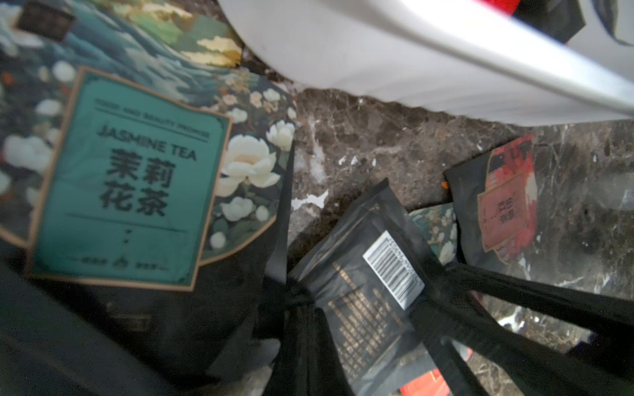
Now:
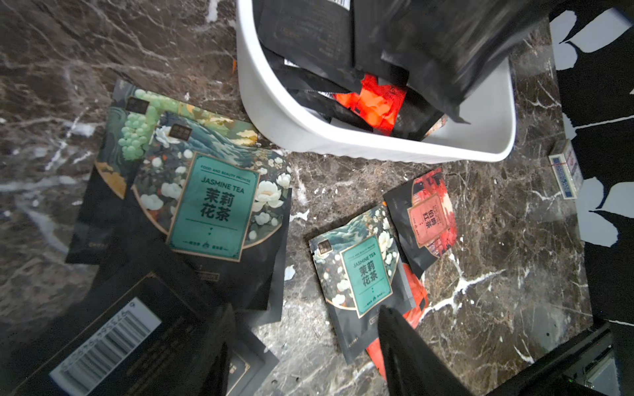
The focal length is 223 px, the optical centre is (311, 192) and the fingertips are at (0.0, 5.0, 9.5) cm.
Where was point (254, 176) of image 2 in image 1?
[219, 124]
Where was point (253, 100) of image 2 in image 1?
out of view
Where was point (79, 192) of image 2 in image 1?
out of view
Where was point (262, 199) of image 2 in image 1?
[236, 172]
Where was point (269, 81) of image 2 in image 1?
out of view
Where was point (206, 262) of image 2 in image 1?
[122, 297]
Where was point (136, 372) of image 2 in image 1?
out of view
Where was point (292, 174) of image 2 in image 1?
[301, 128]
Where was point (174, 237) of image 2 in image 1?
[44, 252]
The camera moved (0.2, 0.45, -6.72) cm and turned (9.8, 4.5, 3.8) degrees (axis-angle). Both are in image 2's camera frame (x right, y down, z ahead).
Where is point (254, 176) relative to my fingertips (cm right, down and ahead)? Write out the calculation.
In image 1: (219, 124)
Lens distortion: small
With the camera's turn undone = (219, 124) rotated by (-9.8, -4.5, -3.8) degrees = (198, 169)
Shift in x = 198 - 254 = -56 px
Pixels from centre = 198 - 311 = -113 px
Depth = (focal length · move right - pixels from centre · move ahead) / shift = (223 · 0.2 - (-113) · (-6.72)) / (-56) = (44.6 - 759.36) / (-56) = -714.76 / (-56) = 12.8 cm
Right of the camera = (x - centre x) · depth / focal length = (254 - 311) · 12.8 / 223 = -3.3 cm
Down from the camera = (y - centre y) · depth / focal length = (176 - 192) · 12.8 / 223 = -0.9 cm
Offset = (right, down, depth) - fingertips = (-3.3, -0.9, 12.8) - (0.0, 5.0, 9.5) = (-3.3, -5.9, 3.3) cm
If I closed now, would that point be between the fingertips? no
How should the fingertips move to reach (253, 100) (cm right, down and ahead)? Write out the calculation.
In image 1: out of view, so can't triangulate
Depth by eye ≈ 12.1 cm
Right of the camera ≈ -3.1 cm
Down from the camera ≈ -4.7 cm
Offset = (right, down, depth) - fingertips = (-3.1, -4.7, 12.1) - (0.0, 5.0, 9.5) = (-3.1, -9.7, 2.6) cm
If I closed now, would that point be between the fingertips? no
